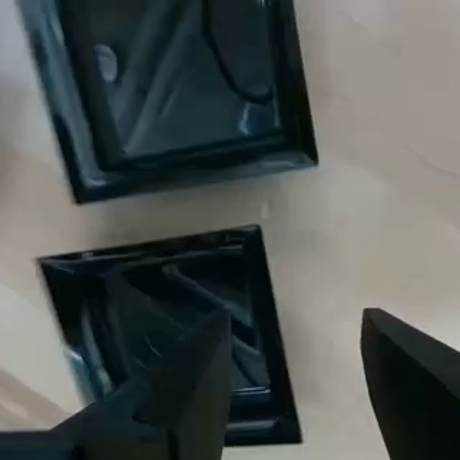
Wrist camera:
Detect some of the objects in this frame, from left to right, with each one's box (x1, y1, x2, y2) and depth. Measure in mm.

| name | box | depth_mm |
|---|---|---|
| black square dish | [19, 0, 318, 202] | 112 |
| black square dish | [39, 226, 301, 446] | 134 |

